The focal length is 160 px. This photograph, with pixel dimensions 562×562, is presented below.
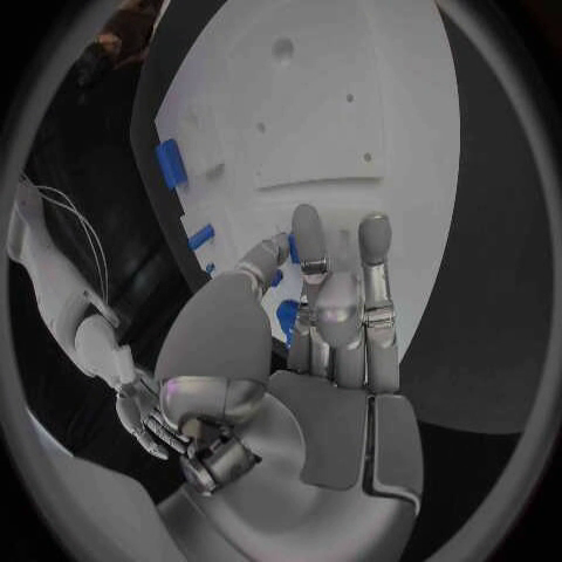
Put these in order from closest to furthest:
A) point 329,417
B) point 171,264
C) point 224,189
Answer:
point 329,417 → point 224,189 → point 171,264

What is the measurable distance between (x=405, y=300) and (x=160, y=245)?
4.074ft

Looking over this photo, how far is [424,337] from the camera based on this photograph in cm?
12.3

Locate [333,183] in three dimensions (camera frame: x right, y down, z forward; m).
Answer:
(0.034, -0.055, 0.100)

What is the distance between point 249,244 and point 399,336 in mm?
185

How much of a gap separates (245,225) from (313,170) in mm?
99

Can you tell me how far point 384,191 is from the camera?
0.279ft

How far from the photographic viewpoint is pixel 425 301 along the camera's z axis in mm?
101

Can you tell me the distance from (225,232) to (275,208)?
0.309 ft

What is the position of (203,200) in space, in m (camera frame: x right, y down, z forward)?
(-0.119, -0.094, 0.202)

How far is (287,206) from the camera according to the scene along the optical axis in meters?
0.130

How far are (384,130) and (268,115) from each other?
0.080 meters

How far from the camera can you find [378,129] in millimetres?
65

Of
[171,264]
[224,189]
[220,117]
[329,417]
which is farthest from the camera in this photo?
[171,264]

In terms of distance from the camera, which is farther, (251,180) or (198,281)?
(198,281)

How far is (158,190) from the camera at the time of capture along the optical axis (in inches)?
12.28

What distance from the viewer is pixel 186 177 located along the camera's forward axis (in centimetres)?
19.8

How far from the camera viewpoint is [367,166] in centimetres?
7.9

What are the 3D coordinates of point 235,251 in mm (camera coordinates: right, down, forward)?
(-67, -33, 209)

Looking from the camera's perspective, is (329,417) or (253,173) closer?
(329,417)

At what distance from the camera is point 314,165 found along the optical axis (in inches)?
3.84

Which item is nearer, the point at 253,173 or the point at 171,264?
the point at 253,173

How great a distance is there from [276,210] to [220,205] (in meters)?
0.088
